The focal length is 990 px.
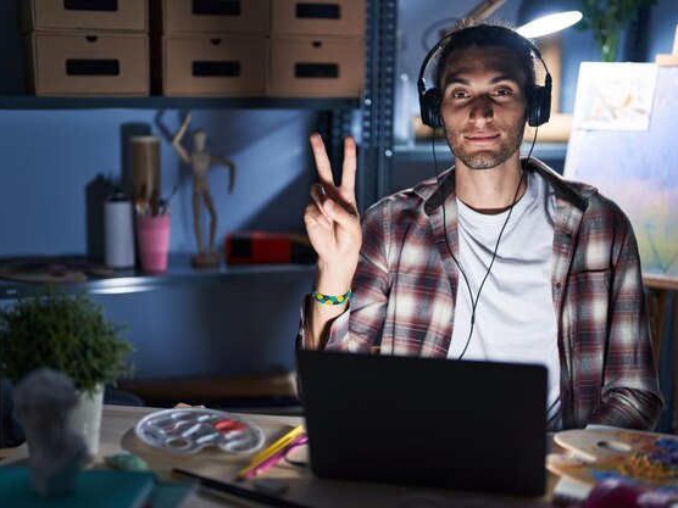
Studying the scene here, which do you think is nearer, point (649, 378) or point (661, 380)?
point (649, 378)

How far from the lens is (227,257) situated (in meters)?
2.82

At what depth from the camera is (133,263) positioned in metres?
2.70

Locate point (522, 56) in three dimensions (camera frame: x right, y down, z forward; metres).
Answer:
(0.36, -0.38, 1.93)

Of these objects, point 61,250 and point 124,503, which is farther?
point 61,250

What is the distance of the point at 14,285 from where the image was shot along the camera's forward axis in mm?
2455

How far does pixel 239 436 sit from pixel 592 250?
793 millimetres

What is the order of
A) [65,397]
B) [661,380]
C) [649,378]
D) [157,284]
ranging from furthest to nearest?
[661,380], [157,284], [649,378], [65,397]

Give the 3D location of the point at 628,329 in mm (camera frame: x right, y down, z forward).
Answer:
(517, 135, 1771)

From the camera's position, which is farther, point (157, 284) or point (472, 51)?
point (157, 284)

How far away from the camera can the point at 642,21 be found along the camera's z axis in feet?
10.3

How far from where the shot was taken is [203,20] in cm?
253

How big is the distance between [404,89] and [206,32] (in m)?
0.71

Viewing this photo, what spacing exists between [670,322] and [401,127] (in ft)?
3.39

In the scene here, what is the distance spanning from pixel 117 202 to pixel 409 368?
5.50 ft

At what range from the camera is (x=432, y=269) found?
1901mm

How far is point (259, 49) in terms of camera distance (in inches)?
102

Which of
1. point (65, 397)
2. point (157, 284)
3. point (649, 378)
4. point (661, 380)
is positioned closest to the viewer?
point (65, 397)

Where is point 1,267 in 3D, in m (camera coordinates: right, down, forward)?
(-0.89, 0.04, 2.63)

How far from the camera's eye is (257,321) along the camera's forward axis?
3.09 m

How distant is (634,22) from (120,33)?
164 centimetres

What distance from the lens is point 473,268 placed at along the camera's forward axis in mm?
1879

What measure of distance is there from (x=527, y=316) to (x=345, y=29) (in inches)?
44.5
